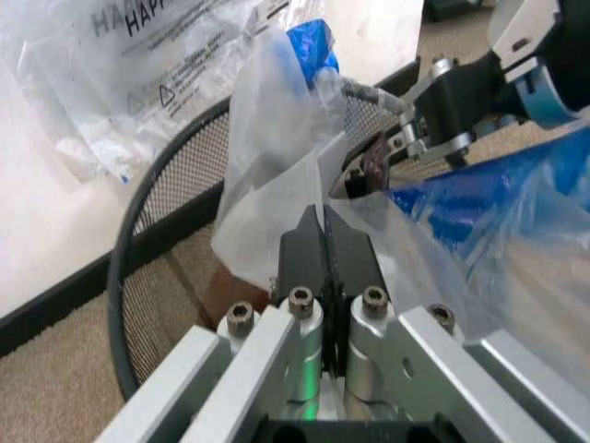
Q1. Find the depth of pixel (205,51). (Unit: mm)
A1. about 369 mm

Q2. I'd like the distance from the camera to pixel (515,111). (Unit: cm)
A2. about 15.9 cm

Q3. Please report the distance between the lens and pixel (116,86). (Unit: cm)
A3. about 30.7 cm

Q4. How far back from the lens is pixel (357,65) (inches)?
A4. about 23.7 in

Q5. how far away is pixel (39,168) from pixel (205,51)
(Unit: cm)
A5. about 23.7 cm

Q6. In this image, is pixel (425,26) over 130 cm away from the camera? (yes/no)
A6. no

